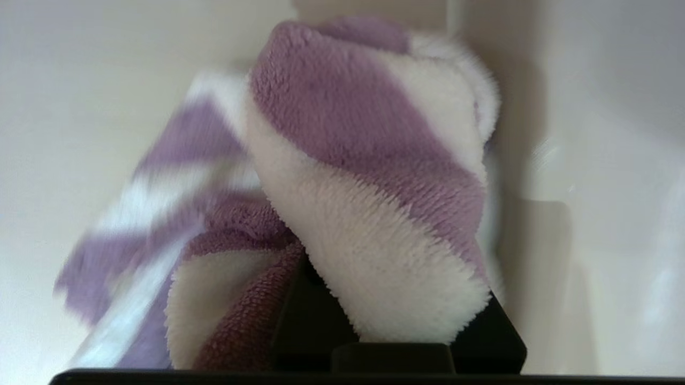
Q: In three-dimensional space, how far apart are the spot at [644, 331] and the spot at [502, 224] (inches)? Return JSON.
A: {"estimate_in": 5.4}
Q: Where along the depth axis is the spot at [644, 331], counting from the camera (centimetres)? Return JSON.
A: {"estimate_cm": 23.6}
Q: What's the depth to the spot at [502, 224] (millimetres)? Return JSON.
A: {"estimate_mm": 207}
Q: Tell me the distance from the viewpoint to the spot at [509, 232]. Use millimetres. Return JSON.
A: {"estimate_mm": 209}
